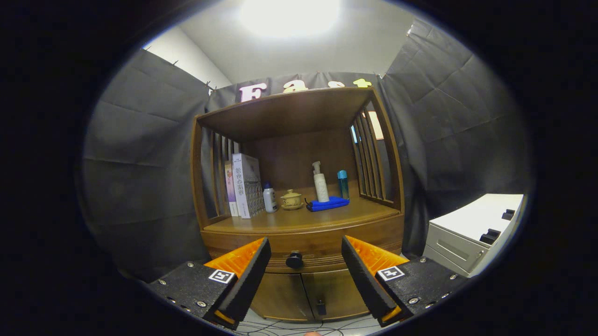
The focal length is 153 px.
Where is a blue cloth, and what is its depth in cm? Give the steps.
Position in the image: (327, 204)
Opposite edges: (307, 207), (348, 199)
Apparent size = √((348 - 307)² + (207 - 199)²) = 42 px
Real size ≈ 14.4 cm
Distance from the camera = focal length × real size / apparent size = 153 × 14.4 / 42 = 52.5 cm
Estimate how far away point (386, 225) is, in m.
0.305
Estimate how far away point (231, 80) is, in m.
2.095
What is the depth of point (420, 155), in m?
0.884
